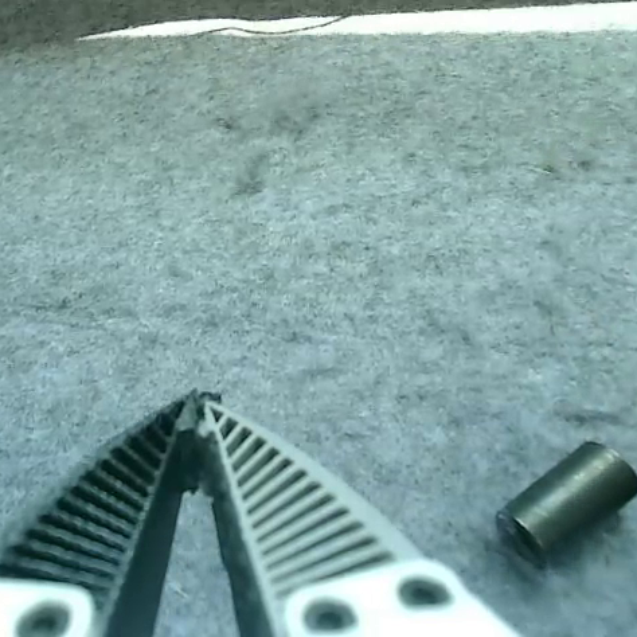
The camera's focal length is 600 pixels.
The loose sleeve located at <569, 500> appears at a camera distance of 15.7 centimeters.
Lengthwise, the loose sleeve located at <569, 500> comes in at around 3.7 centimeters.
